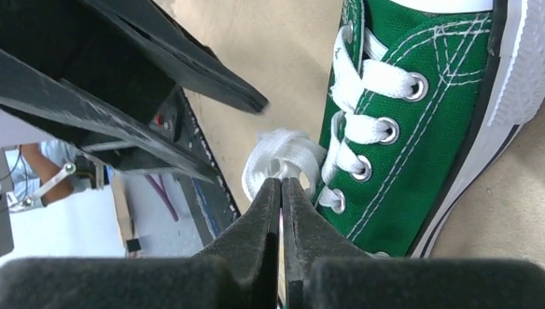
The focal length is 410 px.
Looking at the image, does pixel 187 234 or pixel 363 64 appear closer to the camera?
pixel 363 64

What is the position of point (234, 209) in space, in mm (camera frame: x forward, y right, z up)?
(408, -37, -55)

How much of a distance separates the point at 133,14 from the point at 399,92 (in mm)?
109

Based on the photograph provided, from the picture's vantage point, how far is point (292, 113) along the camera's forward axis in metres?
0.284

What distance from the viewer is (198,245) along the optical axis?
0.516 meters

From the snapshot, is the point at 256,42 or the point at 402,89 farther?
the point at 256,42

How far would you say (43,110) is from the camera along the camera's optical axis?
155 millimetres

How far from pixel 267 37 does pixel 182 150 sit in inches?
6.67

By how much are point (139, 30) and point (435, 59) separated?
0.113 metres

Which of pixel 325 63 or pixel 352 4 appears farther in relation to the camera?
pixel 325 63

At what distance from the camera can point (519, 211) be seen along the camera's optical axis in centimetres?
15.2

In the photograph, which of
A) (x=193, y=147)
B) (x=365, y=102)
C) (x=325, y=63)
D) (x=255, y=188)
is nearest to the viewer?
(x=365, y=102)

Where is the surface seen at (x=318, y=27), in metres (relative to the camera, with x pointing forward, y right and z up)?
(0.243, 0.028, 0.077)

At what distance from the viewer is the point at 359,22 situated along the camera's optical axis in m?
0.157

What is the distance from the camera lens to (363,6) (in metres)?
0.155

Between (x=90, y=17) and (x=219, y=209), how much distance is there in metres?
0.284

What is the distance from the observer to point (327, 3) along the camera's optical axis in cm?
23.2

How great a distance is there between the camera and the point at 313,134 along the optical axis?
266mm

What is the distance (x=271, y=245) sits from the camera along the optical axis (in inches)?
3.43

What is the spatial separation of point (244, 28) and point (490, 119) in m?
0.243

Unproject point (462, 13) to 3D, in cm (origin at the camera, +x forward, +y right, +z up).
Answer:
(11.6, 5.6, 4.1)

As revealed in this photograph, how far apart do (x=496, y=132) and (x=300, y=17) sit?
0.162 metres

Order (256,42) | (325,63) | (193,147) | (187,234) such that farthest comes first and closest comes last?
(187,234) > (193,147) > (256,42) > (325,63)
